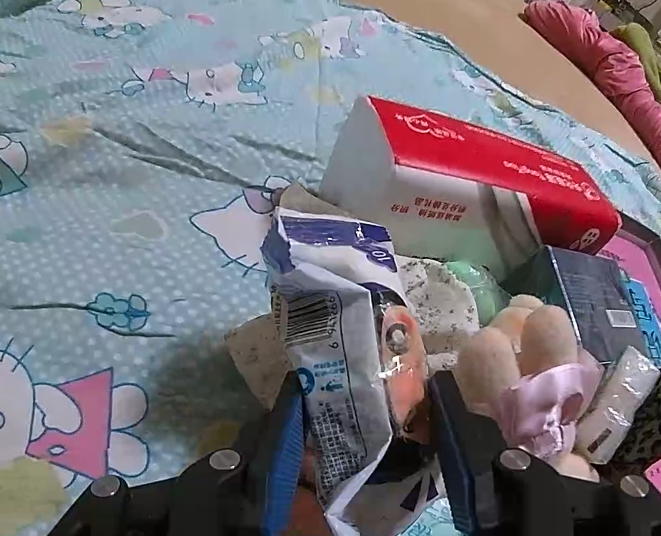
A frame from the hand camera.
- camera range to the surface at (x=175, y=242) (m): 0.198
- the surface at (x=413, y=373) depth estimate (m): 0.108
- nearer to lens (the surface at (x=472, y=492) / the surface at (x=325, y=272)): surface at (x=472, y=492)
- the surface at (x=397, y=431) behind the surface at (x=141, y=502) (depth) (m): 0.034
